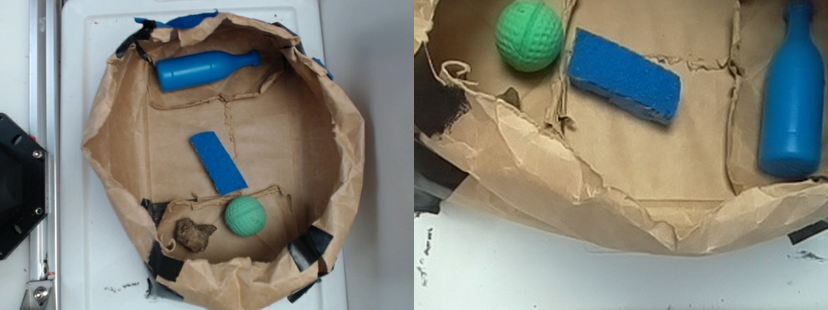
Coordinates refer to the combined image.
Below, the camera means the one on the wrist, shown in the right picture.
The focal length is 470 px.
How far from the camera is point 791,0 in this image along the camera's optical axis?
0.325 metres

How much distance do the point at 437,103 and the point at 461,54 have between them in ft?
0.461

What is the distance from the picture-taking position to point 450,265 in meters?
0.266

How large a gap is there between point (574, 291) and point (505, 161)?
0.126 meters

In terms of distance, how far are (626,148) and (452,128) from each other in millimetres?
137

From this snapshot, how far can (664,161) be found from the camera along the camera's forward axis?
0.971 ft

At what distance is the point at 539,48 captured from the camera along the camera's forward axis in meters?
0.271

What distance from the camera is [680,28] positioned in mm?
321

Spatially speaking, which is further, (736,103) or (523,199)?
(736,103)

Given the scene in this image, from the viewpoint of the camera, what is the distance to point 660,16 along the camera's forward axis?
1.056ft

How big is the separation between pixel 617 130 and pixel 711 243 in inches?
5.43

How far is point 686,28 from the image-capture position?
321mm

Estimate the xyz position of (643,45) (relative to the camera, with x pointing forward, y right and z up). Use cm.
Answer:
(31.5, 1.4, 6.9)

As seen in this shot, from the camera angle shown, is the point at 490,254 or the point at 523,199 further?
the point at 490,254

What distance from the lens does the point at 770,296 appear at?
0.934ft

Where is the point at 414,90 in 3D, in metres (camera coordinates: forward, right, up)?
(0.171, -0.077, 0.025)

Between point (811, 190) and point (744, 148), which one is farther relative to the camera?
point (744, 148)
